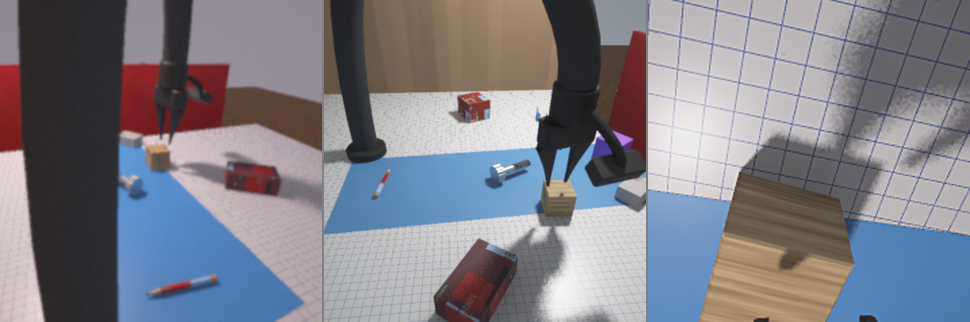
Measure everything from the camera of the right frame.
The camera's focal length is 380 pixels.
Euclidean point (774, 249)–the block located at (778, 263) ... 0.6 centimetres.
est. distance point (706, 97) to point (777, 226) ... 6.2 centimetres.
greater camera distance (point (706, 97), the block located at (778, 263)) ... Point (706, 97).
